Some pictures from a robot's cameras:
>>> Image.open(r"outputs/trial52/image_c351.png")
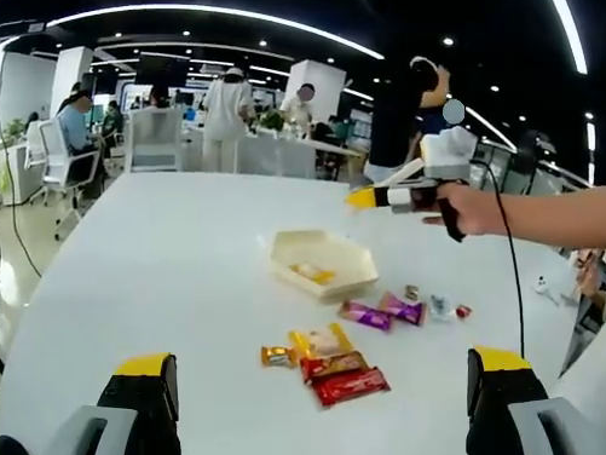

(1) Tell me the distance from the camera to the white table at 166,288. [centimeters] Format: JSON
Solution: {"result_cm": 35}
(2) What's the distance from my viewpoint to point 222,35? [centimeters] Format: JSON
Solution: {"result_cm": 406}
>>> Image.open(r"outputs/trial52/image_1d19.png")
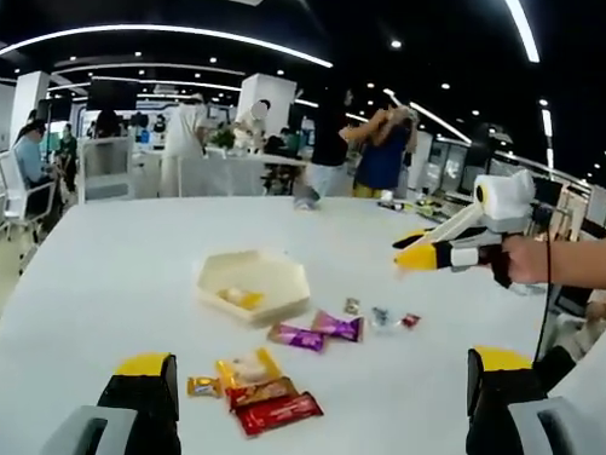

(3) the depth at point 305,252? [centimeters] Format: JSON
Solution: {"result_cm": 67}
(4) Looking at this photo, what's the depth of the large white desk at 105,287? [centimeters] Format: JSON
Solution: {"result_cm": 37}
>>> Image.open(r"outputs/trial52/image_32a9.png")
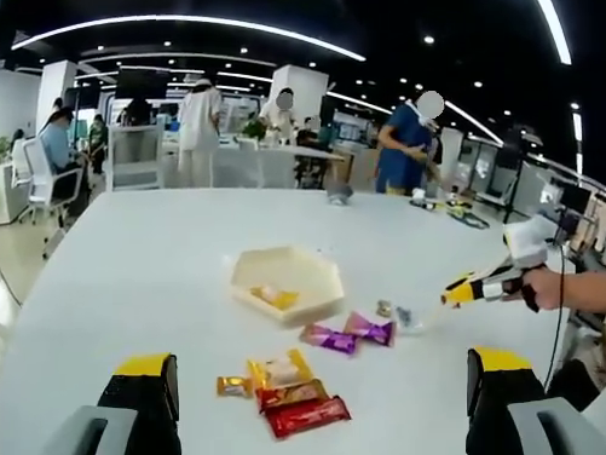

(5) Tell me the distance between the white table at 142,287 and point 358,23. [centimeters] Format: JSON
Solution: {"result_cm": 432}
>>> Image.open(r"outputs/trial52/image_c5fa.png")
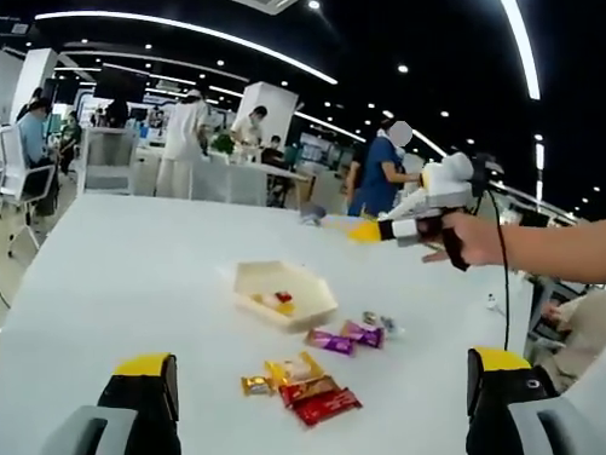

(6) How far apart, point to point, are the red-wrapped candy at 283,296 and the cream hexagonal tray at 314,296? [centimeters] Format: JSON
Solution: {"result_cm": 8}
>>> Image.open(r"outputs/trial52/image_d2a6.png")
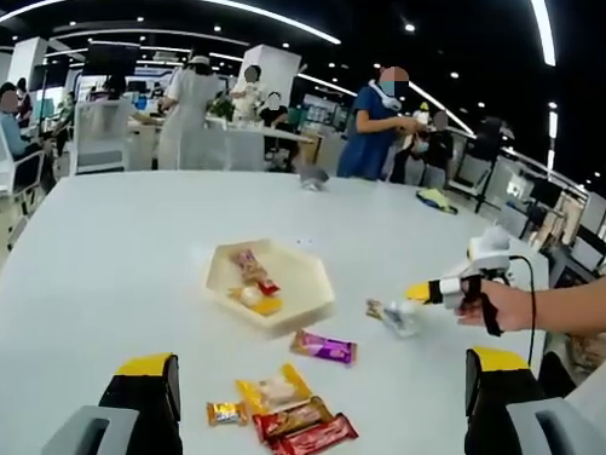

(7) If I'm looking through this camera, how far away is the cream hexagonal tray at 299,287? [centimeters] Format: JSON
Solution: {"result_cm": 43}
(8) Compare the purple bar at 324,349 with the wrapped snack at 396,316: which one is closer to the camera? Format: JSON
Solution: {"result": "purple bar"}
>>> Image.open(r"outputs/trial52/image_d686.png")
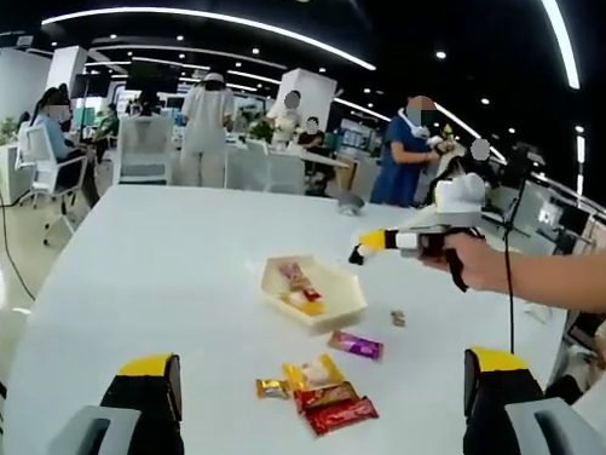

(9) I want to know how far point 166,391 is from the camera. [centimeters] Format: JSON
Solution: {"result_cm": 7}
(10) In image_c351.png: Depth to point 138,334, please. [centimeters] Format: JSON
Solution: {"result_cm": 26}
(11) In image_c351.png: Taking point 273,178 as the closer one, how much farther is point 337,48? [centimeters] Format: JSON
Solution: {"result_cm": 328}
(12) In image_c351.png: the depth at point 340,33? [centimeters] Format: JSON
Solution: {"result_cm": 344}
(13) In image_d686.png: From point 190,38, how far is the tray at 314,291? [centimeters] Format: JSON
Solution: {"result_cm": 569}
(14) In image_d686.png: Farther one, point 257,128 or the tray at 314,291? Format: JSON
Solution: {"result": "point 257,128"}
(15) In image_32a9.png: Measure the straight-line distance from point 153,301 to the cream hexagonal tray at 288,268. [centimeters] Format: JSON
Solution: {"result_cm": 28}
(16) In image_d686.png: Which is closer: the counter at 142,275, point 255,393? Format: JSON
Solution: {"result": "point 255,393"}
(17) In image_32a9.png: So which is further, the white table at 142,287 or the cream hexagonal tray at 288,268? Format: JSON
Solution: {"result": "cream hexagonal tray"}
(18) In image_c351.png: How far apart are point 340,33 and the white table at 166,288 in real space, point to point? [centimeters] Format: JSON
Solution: {"result_cm": 468}
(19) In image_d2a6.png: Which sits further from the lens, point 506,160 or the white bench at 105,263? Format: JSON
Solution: {"result": "point 506,160"}
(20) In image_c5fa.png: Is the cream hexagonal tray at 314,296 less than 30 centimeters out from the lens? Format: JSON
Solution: {"result": false}
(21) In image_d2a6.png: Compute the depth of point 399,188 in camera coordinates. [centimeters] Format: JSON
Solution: {"result_cm": 160}
